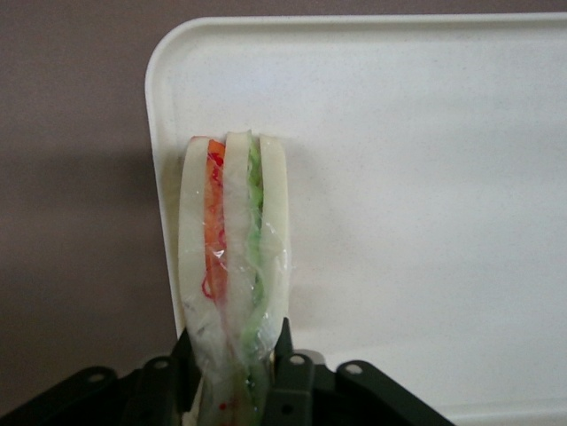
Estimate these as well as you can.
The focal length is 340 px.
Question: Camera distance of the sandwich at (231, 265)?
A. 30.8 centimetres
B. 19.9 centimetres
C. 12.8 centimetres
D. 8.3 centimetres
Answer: C. 12.8 centimetres

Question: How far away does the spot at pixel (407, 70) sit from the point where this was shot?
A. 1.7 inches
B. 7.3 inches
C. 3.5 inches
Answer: B. 7.3 inches

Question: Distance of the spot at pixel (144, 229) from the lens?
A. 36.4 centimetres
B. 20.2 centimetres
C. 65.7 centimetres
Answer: B. 20.2 centimetres

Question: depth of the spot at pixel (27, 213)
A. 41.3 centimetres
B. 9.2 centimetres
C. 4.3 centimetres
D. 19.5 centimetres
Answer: D. 19.5 centimetres

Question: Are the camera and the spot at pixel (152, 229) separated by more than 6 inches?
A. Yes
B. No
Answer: A. Yes

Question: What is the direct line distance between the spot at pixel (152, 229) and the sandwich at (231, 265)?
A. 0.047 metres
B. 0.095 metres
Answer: B. 0.095 metres

